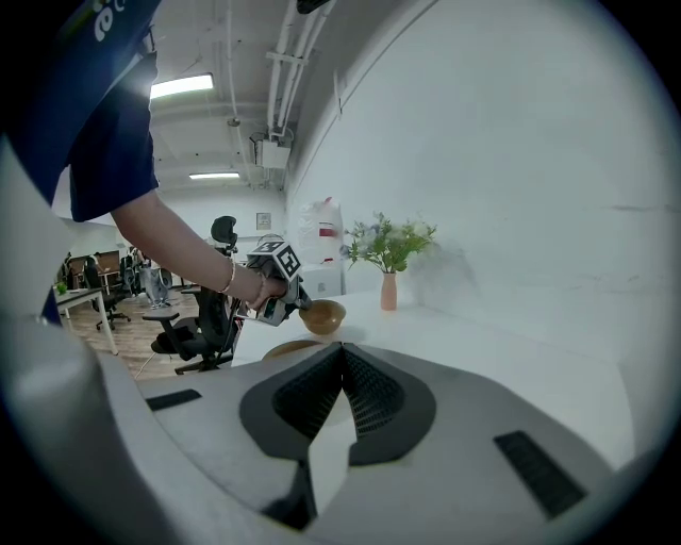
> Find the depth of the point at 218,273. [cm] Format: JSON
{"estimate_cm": 21.6}
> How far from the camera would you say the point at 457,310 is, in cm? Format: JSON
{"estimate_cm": 43.7}
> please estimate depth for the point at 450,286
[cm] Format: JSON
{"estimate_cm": 45.6}
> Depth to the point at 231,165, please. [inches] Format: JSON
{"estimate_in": 136.8}
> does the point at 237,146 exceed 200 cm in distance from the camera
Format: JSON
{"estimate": true}
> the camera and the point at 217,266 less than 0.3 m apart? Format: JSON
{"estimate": true}
